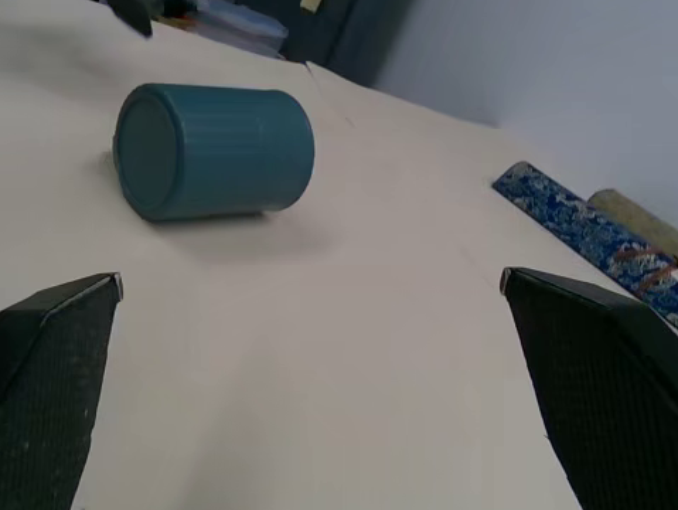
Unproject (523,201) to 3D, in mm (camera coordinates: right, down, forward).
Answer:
(214, -63, 671)

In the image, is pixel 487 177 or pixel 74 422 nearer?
pixel 74 422

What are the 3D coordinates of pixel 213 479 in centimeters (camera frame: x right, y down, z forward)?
(-4.2, 7.6, 18.6)

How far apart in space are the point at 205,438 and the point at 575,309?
0.154 metres

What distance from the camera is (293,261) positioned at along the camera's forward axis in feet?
1.096

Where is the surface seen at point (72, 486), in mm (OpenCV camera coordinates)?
(-37, 32, 75)

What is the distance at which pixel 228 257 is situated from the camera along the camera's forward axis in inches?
12.14

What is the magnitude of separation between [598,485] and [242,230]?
279mm

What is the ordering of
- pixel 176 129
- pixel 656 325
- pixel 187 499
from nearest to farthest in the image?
pixel 656 325 → pixel 187 499 → pixel 176 129

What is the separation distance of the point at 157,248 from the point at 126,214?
0.101ft

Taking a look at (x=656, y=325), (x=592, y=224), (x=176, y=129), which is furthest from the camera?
(x=592, y=224)

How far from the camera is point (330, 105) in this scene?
66.3cm

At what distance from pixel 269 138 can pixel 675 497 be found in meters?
0.265

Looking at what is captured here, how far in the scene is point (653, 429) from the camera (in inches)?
2.64

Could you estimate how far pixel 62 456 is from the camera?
2.84 inches

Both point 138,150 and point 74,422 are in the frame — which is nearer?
point 74,422

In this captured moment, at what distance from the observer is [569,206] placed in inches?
25.60

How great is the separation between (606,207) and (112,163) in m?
0.651

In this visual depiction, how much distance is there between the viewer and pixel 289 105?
320mm

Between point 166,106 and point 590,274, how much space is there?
47.3 cm

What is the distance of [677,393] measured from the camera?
0.065 meters

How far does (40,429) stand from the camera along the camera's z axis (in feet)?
0.217

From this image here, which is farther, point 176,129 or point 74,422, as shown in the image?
point 176,129
